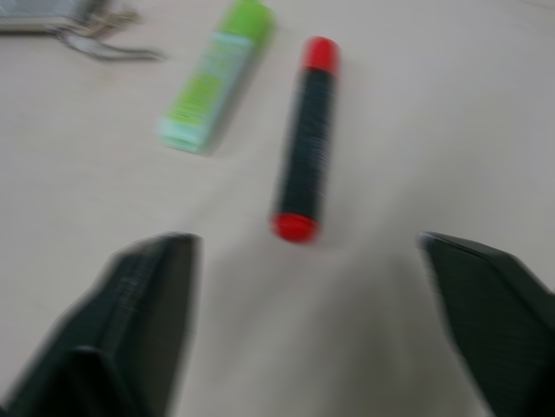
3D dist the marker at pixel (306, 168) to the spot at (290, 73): 8 cm
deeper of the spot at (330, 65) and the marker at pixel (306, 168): the spot at (330, 65)
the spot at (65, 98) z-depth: 18 cm
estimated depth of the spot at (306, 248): 13 cm
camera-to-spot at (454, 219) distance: 13 cm
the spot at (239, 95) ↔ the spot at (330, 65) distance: 5 cm
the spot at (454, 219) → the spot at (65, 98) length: 20 cm
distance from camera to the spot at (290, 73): 18 cm
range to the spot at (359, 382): 11 cm
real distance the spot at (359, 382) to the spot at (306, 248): 5 cm
